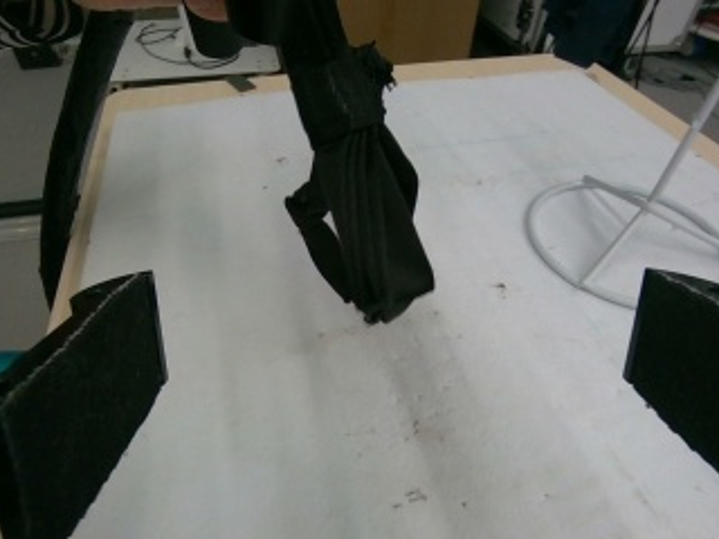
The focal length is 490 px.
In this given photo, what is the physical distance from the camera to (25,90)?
183.9 cm

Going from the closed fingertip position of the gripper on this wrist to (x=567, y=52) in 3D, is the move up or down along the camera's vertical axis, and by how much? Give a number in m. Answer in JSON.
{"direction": "up", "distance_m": 0.111}

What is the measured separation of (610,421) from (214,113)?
0.42 metres

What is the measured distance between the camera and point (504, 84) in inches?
21.21

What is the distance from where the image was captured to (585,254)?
339 mm

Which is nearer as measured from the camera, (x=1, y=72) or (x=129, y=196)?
(x=129, y=196)

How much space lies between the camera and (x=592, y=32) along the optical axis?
226 millimetres

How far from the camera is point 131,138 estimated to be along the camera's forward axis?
0.43 metres

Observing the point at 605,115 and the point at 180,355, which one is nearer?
the point at 180,355

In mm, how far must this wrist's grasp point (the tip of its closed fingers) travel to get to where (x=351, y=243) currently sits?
42

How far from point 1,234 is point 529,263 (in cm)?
137.4

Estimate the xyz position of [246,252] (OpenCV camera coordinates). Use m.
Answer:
(-0.077, -0.011, 0.329)

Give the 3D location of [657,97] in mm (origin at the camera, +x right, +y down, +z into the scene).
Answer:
(1264, -732, 2107)

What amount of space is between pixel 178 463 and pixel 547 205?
0.31 metres

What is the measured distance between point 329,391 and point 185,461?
0.08 metres

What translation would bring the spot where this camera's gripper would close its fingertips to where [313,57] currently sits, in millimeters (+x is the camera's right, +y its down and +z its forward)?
(-17, -63, 18)

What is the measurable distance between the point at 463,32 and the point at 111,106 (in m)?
1.78

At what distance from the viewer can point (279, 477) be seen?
22.0cm

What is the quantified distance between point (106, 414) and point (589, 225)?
36.3cm

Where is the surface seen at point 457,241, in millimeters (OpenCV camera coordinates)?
(68, -20, 343)

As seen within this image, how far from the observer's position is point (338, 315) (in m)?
0.29

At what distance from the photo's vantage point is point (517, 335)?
0.936 ft

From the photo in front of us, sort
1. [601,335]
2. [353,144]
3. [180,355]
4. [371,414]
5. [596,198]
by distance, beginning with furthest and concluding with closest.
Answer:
[596,198] > [601,335] > [180,355] > [371,414] > [353,144]

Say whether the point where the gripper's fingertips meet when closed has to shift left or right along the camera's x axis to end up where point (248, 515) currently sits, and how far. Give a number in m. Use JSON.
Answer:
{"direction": "left", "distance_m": 0.053}

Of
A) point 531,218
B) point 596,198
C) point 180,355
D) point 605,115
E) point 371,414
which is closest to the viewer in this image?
point 371,414

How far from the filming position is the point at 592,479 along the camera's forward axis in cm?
22.7

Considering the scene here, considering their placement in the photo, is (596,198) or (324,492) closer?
(324,492)
